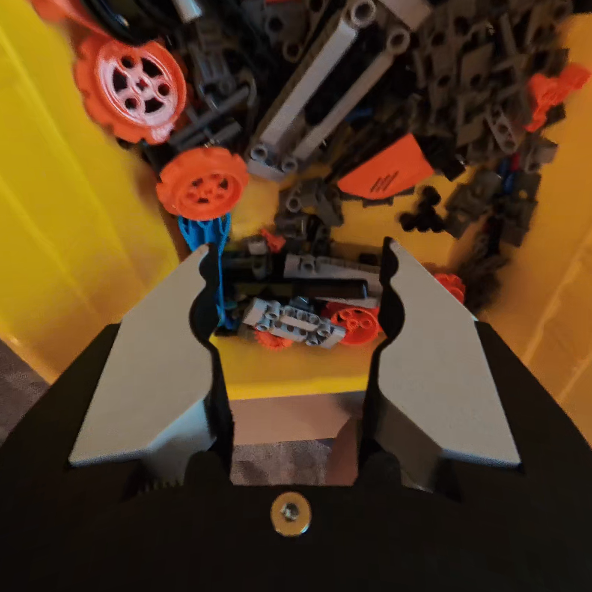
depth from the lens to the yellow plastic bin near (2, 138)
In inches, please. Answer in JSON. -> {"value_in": 3.7}
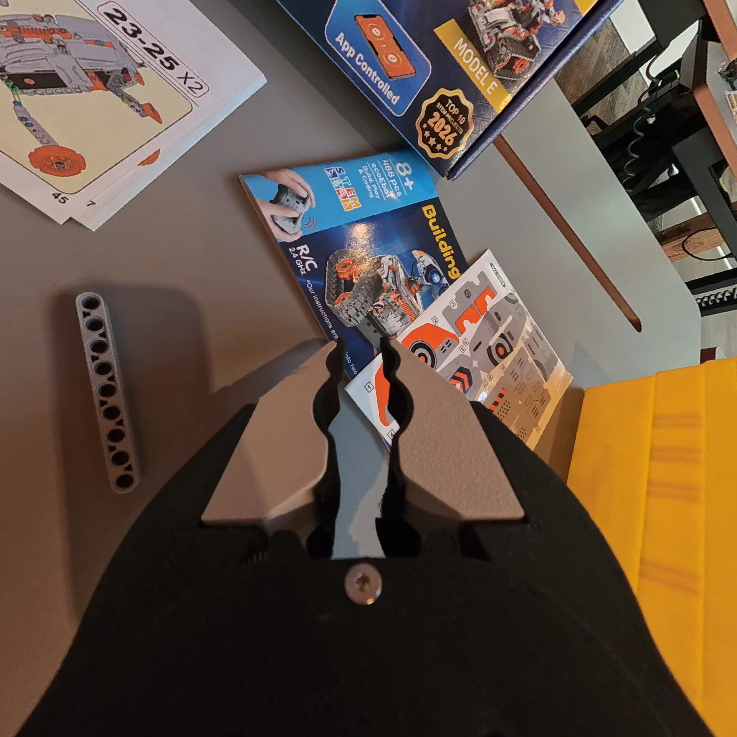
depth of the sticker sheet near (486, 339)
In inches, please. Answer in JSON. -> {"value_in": 8.5}
